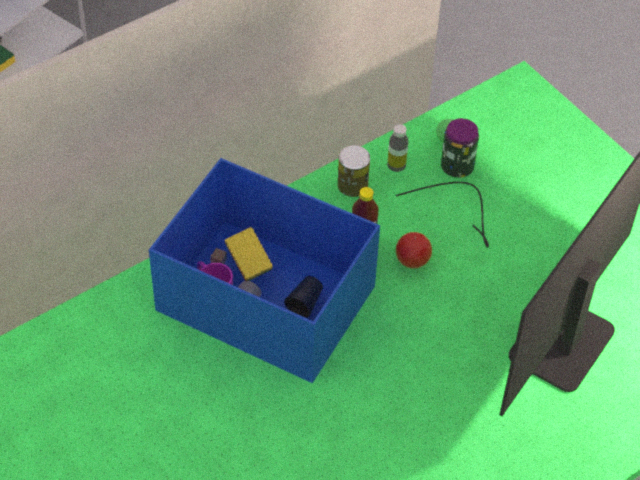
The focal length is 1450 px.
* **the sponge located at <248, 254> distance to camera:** 10.6ft
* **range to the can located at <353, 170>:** 11.1ft
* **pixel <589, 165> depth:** 11.7ft
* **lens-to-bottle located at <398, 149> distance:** 11.4ft
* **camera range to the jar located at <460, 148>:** 11.3ft
